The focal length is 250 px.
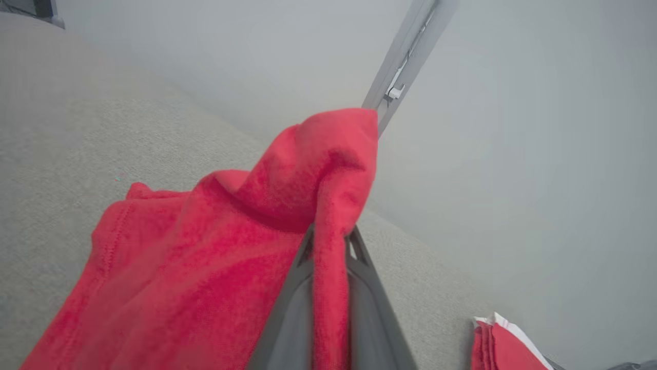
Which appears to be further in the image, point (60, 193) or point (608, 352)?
point (608, 352)

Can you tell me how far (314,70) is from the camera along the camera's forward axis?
0.57 metres

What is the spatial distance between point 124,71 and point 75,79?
0.10 meters

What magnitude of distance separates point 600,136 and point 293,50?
0.63 m

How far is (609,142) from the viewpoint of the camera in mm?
445

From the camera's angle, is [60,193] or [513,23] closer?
[60,193]

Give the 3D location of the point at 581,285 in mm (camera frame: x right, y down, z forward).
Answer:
(589, 187, 566)

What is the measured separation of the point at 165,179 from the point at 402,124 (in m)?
0.48

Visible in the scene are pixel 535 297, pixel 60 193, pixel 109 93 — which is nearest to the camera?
pixel 60 193

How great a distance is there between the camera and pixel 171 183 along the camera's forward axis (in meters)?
0.27

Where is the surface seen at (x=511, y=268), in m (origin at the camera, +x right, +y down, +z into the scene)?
(0.450, 0.156, 0.615)

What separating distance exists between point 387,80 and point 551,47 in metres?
0.29

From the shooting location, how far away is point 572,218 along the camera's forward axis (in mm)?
519

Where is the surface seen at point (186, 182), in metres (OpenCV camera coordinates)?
(-0.158, -0.025, 0.282)

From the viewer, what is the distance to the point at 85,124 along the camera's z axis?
0.29 meters

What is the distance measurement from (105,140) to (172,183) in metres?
0.10

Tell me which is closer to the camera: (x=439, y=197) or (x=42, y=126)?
(x=42, y=126)

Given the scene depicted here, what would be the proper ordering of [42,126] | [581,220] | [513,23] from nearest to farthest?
1. [42,126]
2. [513,23]
3. [581,220]

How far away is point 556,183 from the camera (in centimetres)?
50.5

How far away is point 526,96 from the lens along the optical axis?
18.37 inches

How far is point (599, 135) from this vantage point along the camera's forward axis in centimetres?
44.7

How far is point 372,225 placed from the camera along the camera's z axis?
389 millimetres

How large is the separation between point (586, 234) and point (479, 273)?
236 millimetres
